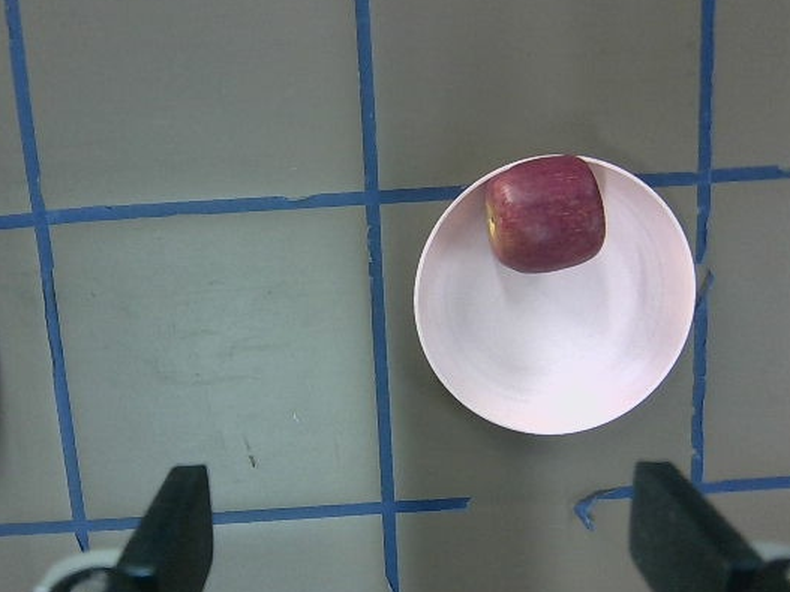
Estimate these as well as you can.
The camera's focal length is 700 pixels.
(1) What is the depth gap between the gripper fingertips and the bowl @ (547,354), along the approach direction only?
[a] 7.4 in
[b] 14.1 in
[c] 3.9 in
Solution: b
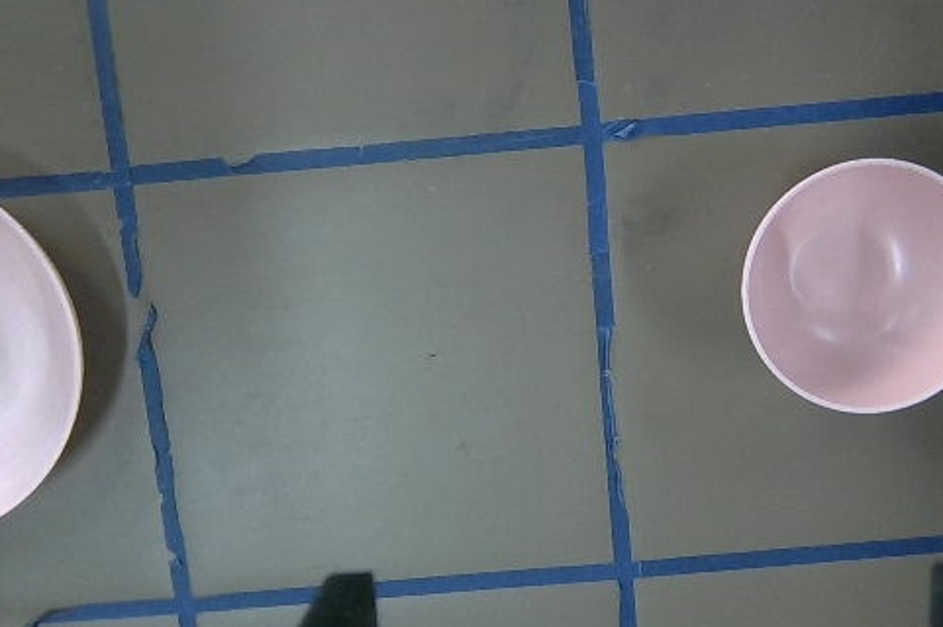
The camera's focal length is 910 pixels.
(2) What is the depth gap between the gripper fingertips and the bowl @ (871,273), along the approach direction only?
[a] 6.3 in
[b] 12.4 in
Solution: b
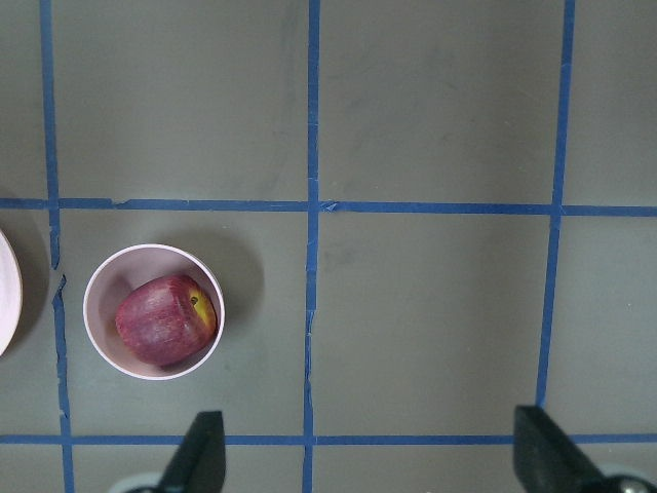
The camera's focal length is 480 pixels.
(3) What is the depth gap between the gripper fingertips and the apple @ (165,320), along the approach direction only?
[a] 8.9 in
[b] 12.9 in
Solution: a
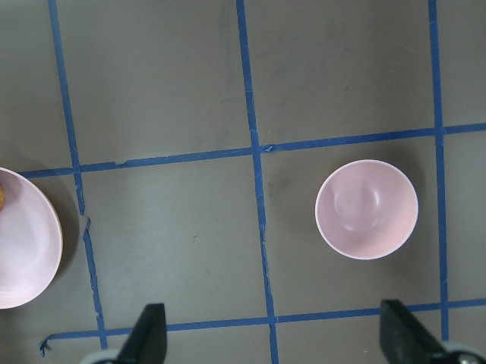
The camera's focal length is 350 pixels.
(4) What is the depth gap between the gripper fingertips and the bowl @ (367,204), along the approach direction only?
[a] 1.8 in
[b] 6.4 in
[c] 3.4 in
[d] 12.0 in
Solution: d
